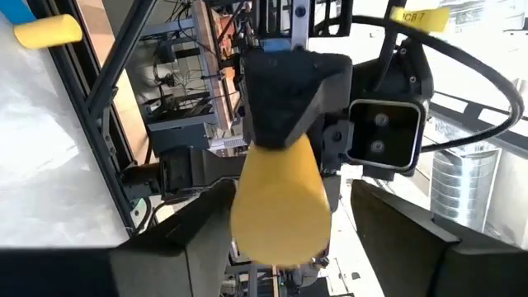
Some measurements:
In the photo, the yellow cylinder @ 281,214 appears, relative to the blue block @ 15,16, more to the right.
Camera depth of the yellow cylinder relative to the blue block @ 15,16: closer.
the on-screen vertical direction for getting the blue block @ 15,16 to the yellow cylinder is down
